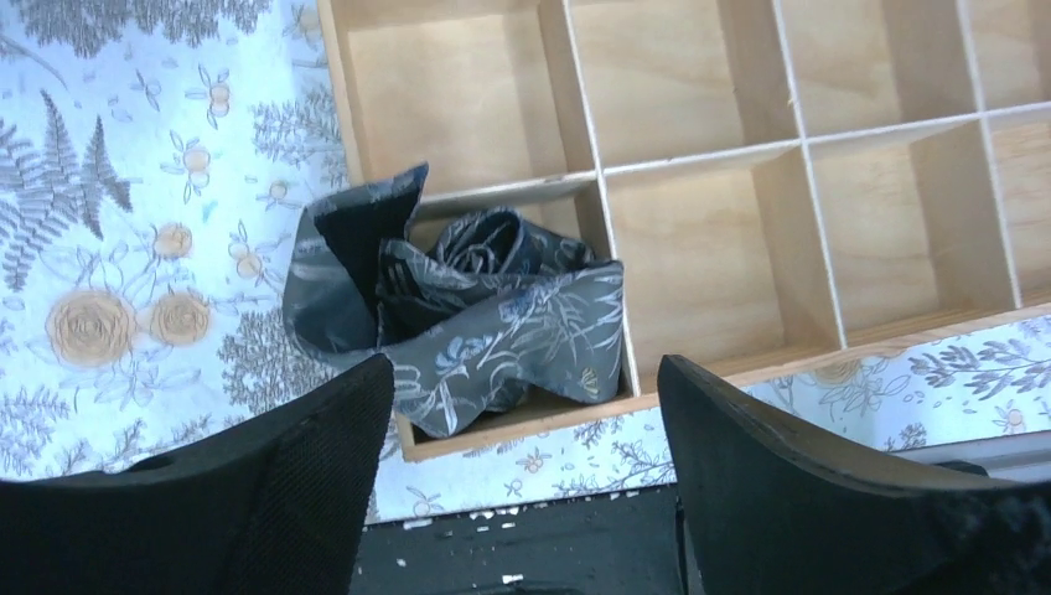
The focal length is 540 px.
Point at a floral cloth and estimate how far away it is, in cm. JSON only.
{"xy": [491, 312], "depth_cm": 20.8}
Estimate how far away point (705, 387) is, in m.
0.117
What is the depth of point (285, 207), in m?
0.280
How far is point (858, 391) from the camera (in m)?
0.328
